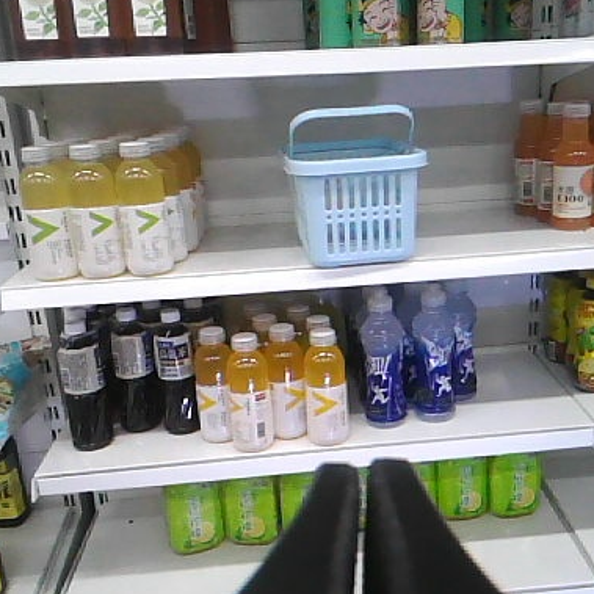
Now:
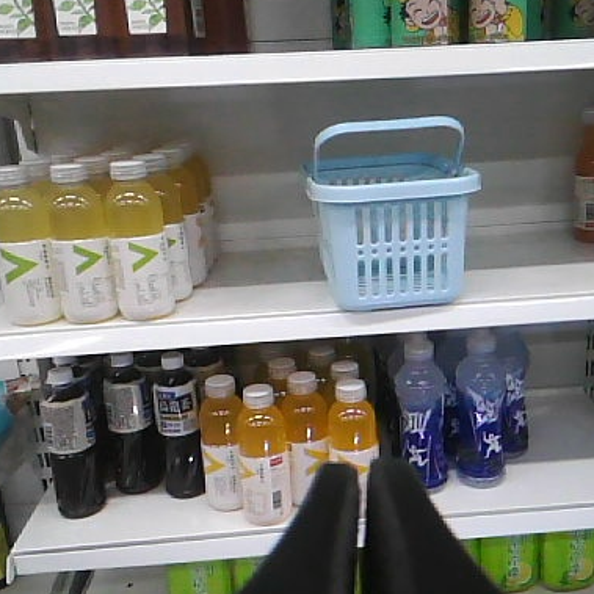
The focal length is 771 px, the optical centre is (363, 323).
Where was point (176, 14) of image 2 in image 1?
[174, 20]
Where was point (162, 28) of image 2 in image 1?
[162, 32]
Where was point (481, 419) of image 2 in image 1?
[434, 363]
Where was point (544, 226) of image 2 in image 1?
[490, 203]
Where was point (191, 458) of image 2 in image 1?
[187, 400]
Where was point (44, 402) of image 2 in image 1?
[61, 350]
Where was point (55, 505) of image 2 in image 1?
[70, 440]
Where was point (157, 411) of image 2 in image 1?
[157, 358]
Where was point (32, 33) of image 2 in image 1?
[54, 35]
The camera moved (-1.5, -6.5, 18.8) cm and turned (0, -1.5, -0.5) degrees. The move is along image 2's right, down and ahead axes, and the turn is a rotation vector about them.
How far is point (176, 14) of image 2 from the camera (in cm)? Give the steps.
Match in image 1: (174, 20)
Lens distortion: small
With the camera's turn undone = (174, 20) rotated by (0, 1.5, 0.5) degrees = (198, 20)
Parallax in x = 198 − 176 = 22 px
Pixels from centre = 198 − 363 = -165 px
Depth = (focal length × move right − pixels from centre × move ahead) / parallax = (771 × (-1.5) − (-165) × 18.8) / 22 = (-1156.5 − (-3102)) / 22 = 1945.5 / 22 = 88.4 cm
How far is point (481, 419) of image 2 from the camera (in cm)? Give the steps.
Match in image 1: (434, 363)
Lens distortion: small
With the camera's turn undone = (434, 363) rotated by (0, 1.5, 0.5) degrees = (454, 364)
Parallax in y = 364 − 419 = -55 px
Pixels from centre = 364 − 323 = 41 px
Depth = (focal length × move down − pixels from centre × move ahead) / parallax = (771 × (-6.5) − 41 × 18.8) / (-55) = (-5011.5 − 770.8) / (-55) = -5782.3 / (-55) = 105.1 cm
